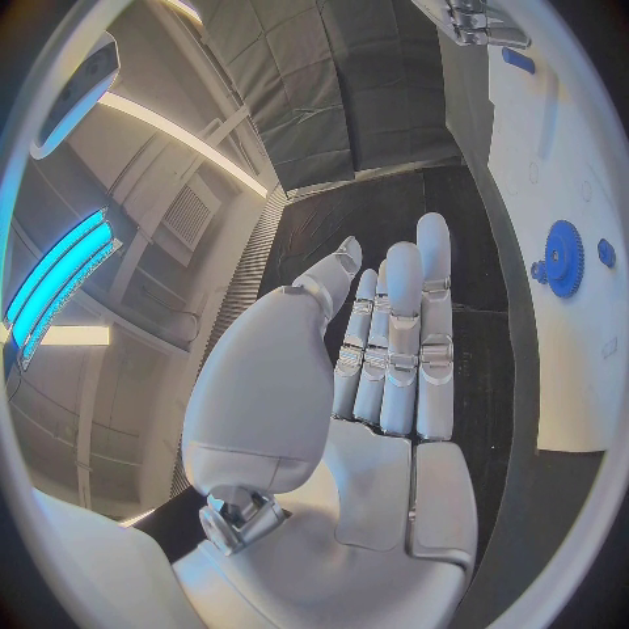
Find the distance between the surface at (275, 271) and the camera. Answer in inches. 44.8
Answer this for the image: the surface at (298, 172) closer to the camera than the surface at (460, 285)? No
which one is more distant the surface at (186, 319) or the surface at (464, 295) surface at (186, 319)
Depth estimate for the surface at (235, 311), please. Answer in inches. 47.8
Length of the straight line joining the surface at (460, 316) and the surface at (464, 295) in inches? 3.0
